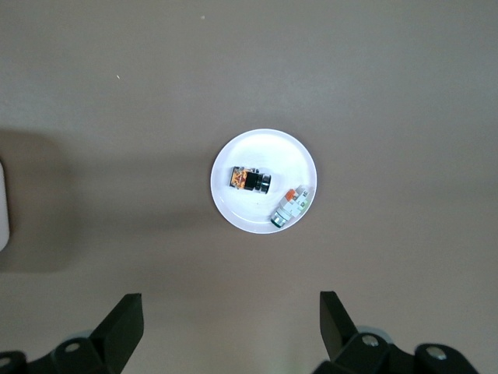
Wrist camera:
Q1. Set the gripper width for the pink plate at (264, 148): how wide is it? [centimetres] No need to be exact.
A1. 19 centimetres

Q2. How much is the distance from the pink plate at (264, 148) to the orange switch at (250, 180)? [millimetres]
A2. 63 millimetres

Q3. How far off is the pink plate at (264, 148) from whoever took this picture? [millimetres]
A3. 525 millimetres

